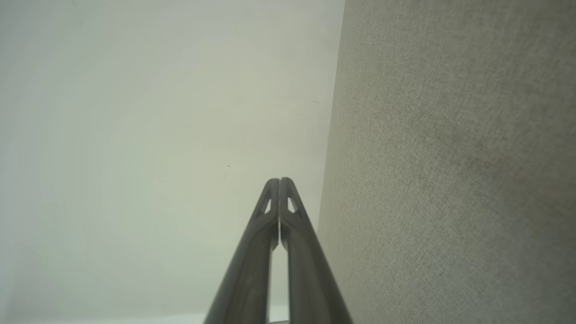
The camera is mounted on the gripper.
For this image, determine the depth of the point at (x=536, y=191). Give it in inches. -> 4.2 inches
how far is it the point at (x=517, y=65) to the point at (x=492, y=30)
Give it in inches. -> 1.1 inches
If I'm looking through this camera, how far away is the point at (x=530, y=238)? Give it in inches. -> 4.3 inches
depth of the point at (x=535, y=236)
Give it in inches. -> 4.2 inches
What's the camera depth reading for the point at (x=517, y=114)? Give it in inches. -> 4.5 inches
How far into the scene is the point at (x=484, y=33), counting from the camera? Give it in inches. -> 5.0 inches
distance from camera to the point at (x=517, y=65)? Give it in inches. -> 4.4 inches
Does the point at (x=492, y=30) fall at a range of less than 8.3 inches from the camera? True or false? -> True
